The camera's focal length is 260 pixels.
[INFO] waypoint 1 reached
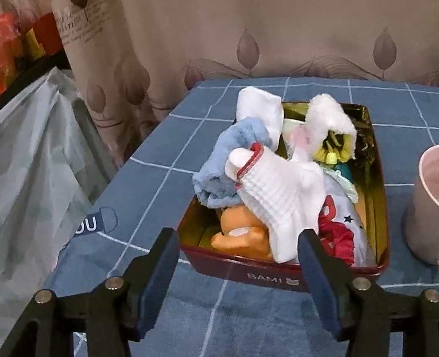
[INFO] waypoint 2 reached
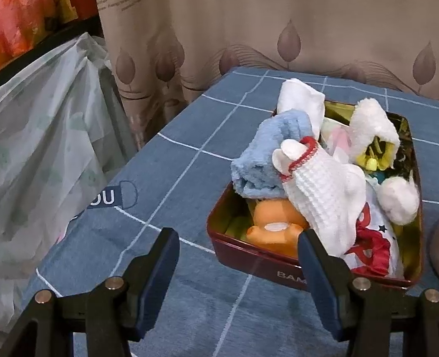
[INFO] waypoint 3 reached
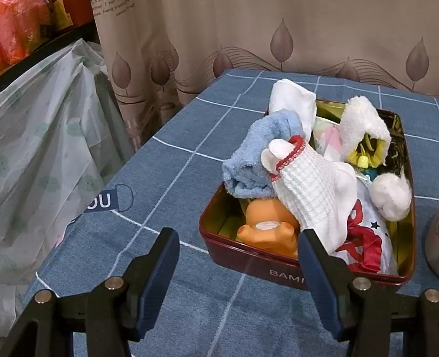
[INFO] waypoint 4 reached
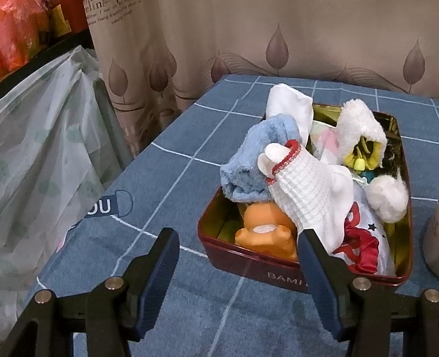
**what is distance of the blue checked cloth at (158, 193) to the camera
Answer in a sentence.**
The range from the camera to the blue checked cloth at (158, 193) is 31.7 cm.

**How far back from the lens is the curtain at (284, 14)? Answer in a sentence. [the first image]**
The image puts the curtain at (284, 14) at a depth of 40.6 cm.

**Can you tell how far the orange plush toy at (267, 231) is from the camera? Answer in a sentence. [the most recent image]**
The camera sees the orange plush toy at (267, 231) at a depth of 19.4 cm.

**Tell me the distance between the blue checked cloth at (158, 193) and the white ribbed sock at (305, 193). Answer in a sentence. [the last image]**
As the crow flies, the blue checked cloth at (158, 193) to the white ribbed sock at (305, 193) is 20.2 cm.

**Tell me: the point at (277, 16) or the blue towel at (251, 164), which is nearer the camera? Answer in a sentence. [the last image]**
Of the point at (277, 16) and the blue towel at (251, 164), the lower depth value goes to the blue towel at (251, 164).

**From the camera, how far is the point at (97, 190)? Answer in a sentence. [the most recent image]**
Seen from the camera, the point at (97, 190) lies at a depth of 66.8 cm.

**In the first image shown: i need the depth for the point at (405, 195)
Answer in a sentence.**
The point at (405, 195) has a depth from the camera of 23.5 cm.

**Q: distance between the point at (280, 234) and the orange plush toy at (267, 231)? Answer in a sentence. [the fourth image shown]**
The real-world distance between the point at (280, 234) and the orange plush toy at (267, 231) is approximately 1.3 cm.

